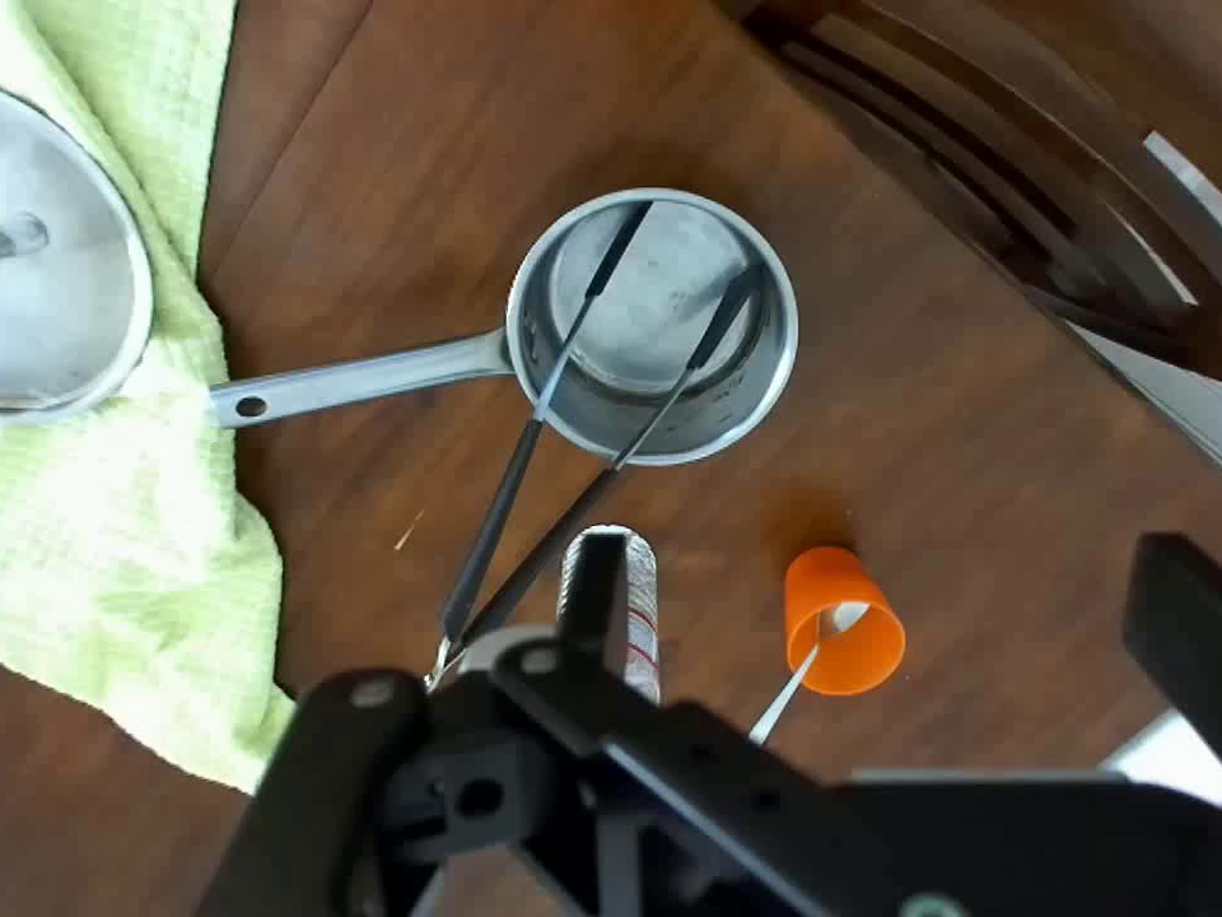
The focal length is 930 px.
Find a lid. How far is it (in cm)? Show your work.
Location: (17, 269)
Endpoints: (17, 99), (17, 419)
Span in the image = 419 - 99 = 320 px
Physical span ~ 18.6 cm
Depth = focal length * physical span / span in the image = 930 * 18.6 / 320 = 54.1 cm
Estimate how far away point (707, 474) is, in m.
0.632
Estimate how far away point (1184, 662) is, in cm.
14.2
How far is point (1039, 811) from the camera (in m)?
0.093
